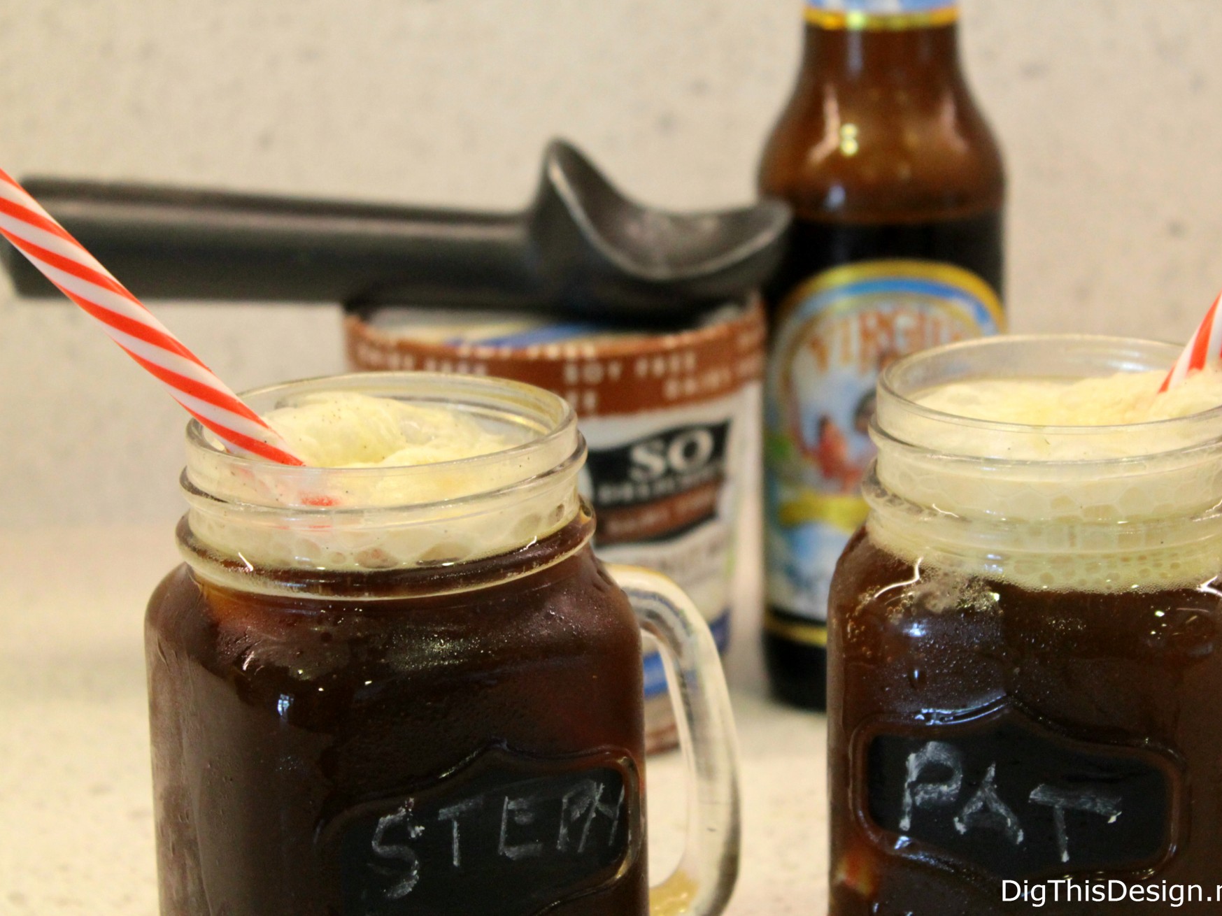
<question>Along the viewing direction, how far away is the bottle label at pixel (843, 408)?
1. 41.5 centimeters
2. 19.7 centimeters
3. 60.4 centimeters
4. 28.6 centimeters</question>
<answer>3.</answer>
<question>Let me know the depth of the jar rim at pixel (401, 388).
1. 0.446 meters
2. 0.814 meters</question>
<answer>1.</answer>
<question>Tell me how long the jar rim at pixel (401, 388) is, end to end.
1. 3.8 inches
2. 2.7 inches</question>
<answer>2.</answer>
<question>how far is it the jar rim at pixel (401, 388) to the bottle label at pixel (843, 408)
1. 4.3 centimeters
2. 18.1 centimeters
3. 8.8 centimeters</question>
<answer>2.</answer>
